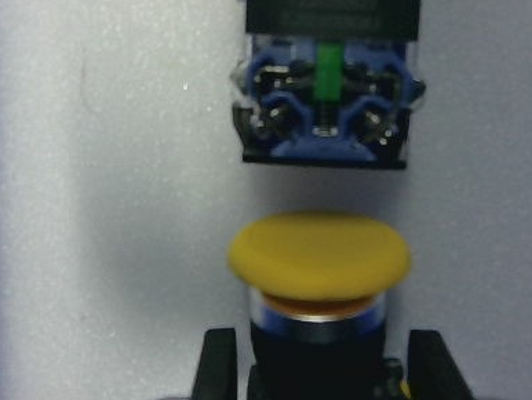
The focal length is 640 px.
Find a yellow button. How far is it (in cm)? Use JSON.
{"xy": [308, 257], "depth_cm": 12.8}
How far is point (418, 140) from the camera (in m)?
0.153
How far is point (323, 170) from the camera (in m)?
0.155
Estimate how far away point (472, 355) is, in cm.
16.2
